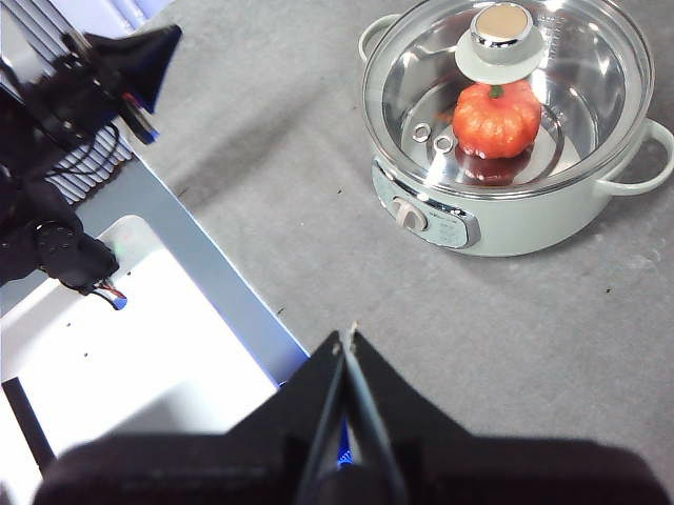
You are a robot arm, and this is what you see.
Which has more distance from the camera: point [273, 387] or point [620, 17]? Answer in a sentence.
Of the pair point [620, 17] and point [273, 387], the one farther out is point [273, 387].
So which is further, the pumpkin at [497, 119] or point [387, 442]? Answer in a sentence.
In terms of distance to the camera, between the pumpkin at [497, 119] and point [387, 442] the larger belongs to the pumpkin at [497, 119].
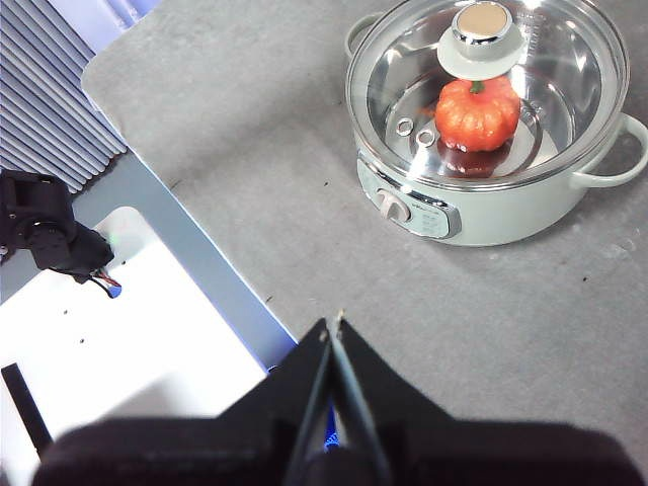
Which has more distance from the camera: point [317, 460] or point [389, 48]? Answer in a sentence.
Of the pair point [389, 48] and point [317, 460], the one farther out is point [389, 48].
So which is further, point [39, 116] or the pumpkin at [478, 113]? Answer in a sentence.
In terms of distance to the camera, between point [39, 116] and the pumpkin at [478, 113] the larger belongs to point [39, 116].
